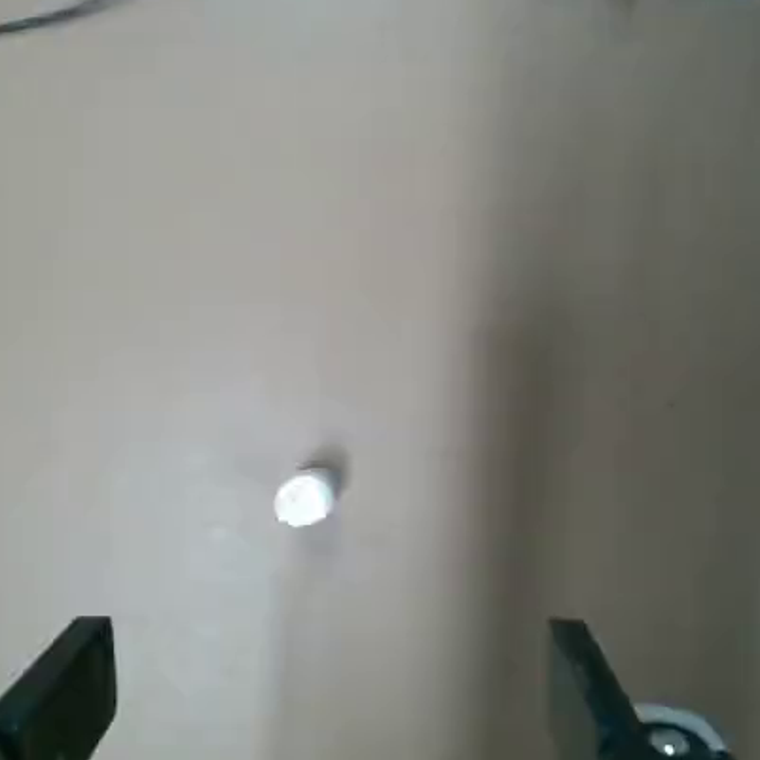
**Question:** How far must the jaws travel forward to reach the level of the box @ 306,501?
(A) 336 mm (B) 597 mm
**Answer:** (A) 336 mm

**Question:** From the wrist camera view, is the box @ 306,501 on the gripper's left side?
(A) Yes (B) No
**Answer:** (A) Yes

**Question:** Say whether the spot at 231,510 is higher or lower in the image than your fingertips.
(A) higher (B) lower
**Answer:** (A) higher

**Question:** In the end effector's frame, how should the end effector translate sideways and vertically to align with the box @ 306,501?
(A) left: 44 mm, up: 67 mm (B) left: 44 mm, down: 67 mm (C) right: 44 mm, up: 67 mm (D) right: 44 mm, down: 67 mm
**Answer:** (B) left: 44 mm, down: 67 mm

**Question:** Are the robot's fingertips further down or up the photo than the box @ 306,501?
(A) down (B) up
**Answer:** (A) down

